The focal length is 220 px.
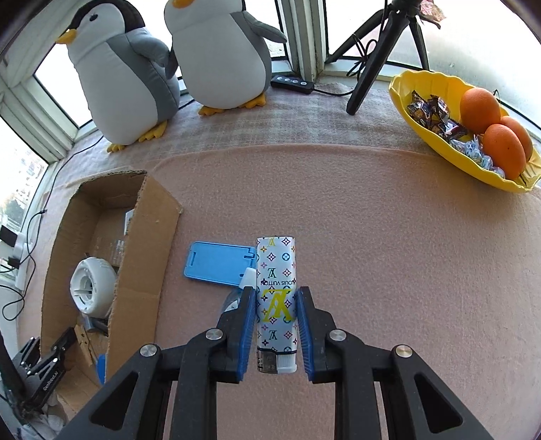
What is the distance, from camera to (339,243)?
0.179 m

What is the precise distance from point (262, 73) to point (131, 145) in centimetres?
25.7

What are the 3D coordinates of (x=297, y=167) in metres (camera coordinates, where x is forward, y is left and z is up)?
(0.221, -0.028, 0.054)

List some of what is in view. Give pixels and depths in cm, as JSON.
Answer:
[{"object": "yellow dish", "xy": [401, 86], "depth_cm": 20.5}, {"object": "flat blue phone stand", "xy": [218, 265], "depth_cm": 18.5}, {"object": "patterned lighter", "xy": [275, 262], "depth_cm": 11.7}]

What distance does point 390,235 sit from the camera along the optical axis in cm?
17.3

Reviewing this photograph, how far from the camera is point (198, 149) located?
0.877ft

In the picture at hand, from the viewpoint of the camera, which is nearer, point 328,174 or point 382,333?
point 382,333

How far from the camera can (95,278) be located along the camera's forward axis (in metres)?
0.151

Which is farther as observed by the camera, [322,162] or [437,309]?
[322,162]

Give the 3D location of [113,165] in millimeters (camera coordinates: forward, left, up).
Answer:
(307, 278, 102)

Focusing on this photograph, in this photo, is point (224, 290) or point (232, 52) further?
point (232, 52)

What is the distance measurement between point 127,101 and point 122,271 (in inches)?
10.67

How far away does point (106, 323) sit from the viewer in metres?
0.166

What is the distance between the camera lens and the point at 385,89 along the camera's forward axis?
0.271 m

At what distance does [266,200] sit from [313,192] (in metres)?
0.045

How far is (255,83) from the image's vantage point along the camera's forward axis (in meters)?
0.254

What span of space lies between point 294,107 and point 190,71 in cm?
15.3

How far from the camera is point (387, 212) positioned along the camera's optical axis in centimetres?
18.3
